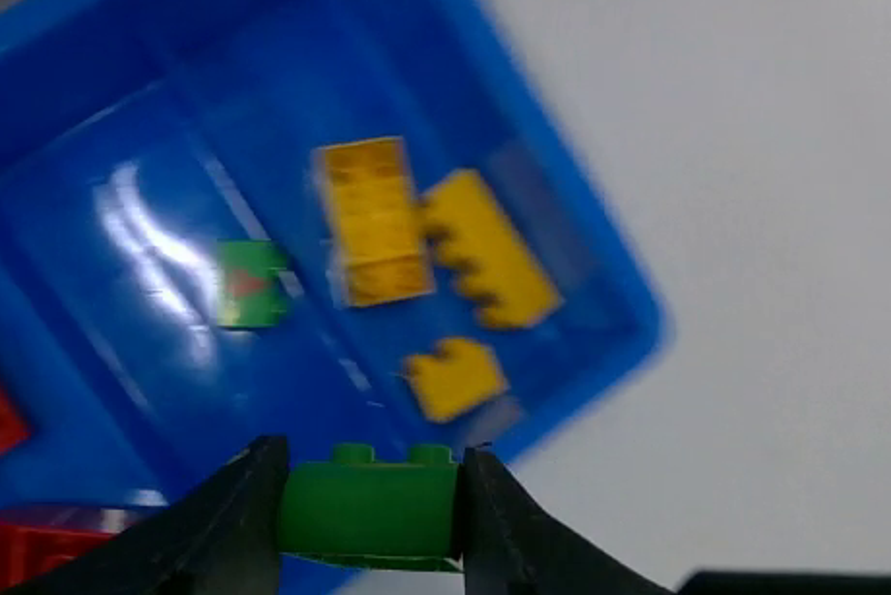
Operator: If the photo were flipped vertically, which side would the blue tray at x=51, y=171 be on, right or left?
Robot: left
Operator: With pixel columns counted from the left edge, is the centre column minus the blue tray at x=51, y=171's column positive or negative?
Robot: positive
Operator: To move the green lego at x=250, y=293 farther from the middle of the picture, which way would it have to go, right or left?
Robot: left
